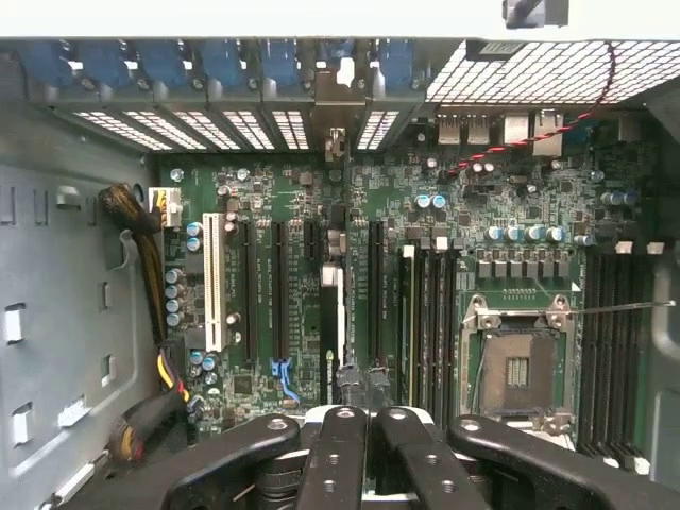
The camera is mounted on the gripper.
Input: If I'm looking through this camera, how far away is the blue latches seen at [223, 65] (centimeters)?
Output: 14.1 centimeters
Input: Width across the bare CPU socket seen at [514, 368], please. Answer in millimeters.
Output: 48 millimeters
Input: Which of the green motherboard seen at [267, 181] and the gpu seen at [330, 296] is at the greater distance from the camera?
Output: the green motherboard
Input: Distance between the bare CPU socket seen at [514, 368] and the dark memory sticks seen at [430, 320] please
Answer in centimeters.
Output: 6.6 centimeters
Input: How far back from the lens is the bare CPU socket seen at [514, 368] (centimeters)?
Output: 27.6 centimeters
